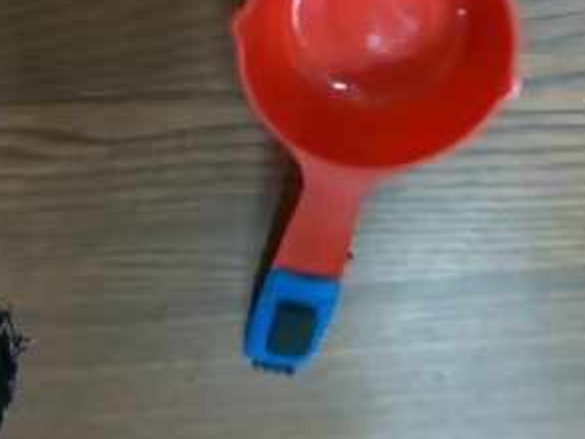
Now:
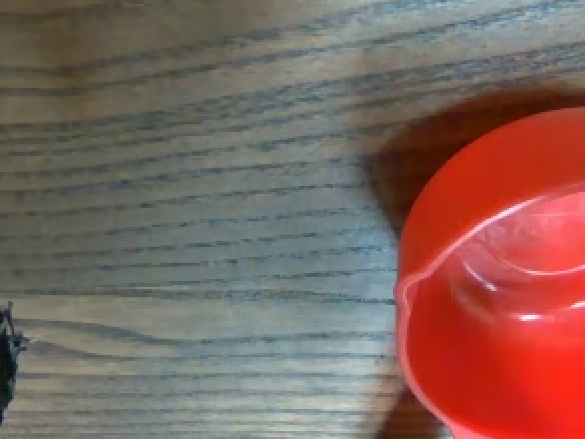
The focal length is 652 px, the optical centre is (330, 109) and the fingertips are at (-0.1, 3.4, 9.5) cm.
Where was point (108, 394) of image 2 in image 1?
[62, 190]
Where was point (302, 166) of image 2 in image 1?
out of view
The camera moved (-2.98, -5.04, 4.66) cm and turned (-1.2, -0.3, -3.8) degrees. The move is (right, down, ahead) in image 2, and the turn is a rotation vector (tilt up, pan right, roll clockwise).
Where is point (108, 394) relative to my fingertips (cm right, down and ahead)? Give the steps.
In image 1: (62, 190)
Lens distortion: small
With the camera's turn undone = (62, 190) rotated by (1.2, 0.3, 3.8) degrees = (62, 158)
Disparity in y = 158 - 394 = -236 px
Pixels from centre = 158 - 109 = 49 px
Depth = (focal length * move down - pixels from centre * move ahead) / disparity = (652 * (-5.04) - 49 * 4.66) / (-236) = (-3286.08 - 228.34) / (-236) = -3514.42 / (-236) = 14.9 cm
Right of the camera = (x - centre x) * depth / focal length = (108 - 330) * 14.9 / 652 = -5.1 cm
Down from the camera = (y - centre y) * depth / focal length = (394 - 109) * 14.9 / 652 = 6.5 cm
Offset = (right, down, depth) - fingertips = (-5.1, 6.5, 14.9) - (-0.1, 3.4, 9.5) = (-5.0, 3.1, 5.4) cm
Would the fingertips close on that exact spot? no
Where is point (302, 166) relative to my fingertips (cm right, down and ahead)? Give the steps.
In image 1: out of view, so can't triangulate
Estimated depth ~ 12.5 cm
Right of the camera = (x - centre x) * depth / focal length = (302 - 330) * 12.5 / 652 = -0.5 cm
Down from the camera = (y - centre y) * depth / focal length = (166 - 109) * 12.5 / 652 = 1.1 cm
Offset = (right, down, depth) - fingertips = (-0.5, 1.1, 12.5) - (-0.1, 3.4, 9.5) = (-0.4, -2.3, 3.0) cm
Would the fingertips close on that exact spot? no
